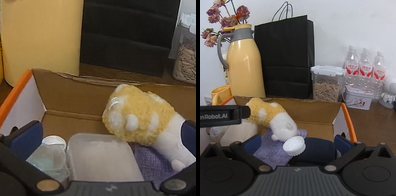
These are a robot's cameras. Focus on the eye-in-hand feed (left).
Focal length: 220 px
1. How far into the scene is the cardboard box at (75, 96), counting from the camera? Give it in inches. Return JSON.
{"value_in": 11.3}
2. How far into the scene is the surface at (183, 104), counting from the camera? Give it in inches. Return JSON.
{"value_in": 11.2}
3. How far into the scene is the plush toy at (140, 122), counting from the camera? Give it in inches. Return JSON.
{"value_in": 7.8}
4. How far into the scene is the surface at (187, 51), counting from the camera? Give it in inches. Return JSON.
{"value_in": 15.2}
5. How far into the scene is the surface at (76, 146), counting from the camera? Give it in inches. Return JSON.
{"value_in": 8.0}
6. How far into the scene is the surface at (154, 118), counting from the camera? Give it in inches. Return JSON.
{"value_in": 8.4}
